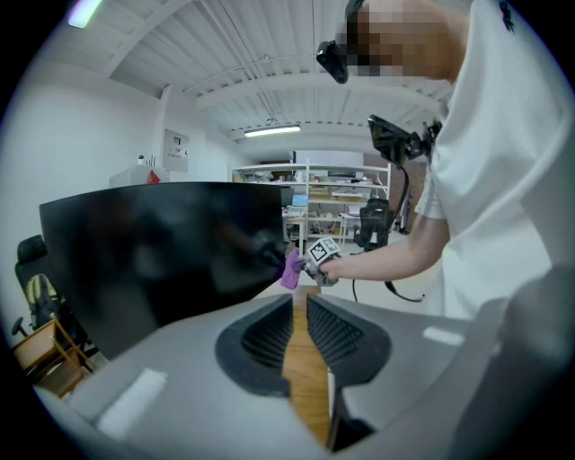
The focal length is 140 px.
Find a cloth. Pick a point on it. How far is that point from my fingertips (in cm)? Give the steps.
Where the fingertips would meet: at (301, 291), depth ~ 11.0 cm
Cloth: at (290, 278), depth ~ 53.3 cm
Forward = object depth - fingertip depth = 53.3 - 11.0 = 42.3 cm
Right of the fingertips ~ -1.4 cm
Down from the fingertips ~ 15.2 cm
Total distance = sqrt(forward**2 + right**2 + down**2) = sqrt(42.3**2 + (-1.4)**2 + 15.2**2) = 45.0 cm
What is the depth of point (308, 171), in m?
2.73
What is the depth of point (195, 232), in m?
0.25
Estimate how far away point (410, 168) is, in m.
3.28
